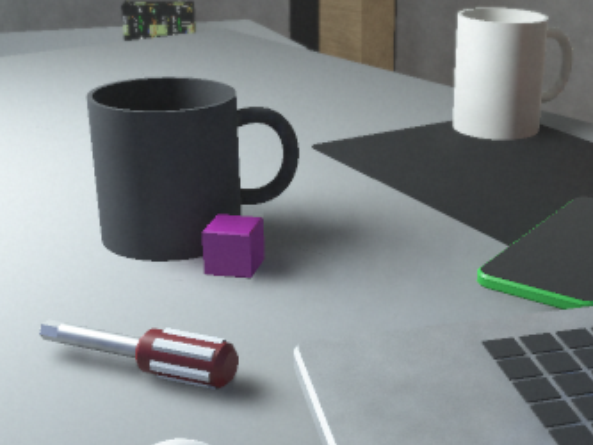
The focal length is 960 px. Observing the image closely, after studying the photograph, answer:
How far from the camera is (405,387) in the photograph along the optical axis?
40.6 centimetres

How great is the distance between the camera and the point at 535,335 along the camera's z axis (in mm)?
443

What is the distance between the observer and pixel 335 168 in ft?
2.37

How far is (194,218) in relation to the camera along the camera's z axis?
1.845ft

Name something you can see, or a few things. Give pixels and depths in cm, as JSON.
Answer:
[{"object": "phone", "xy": [581, 253], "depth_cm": 54.3}, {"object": "block", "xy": [234, 246], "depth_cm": 53.7}, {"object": "screwdriver", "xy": [157, 351], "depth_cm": 43.5}]

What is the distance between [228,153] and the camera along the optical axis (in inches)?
22.35

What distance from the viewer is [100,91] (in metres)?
0.59

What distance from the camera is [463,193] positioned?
66.6 cm

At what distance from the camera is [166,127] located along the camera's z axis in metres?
0.54
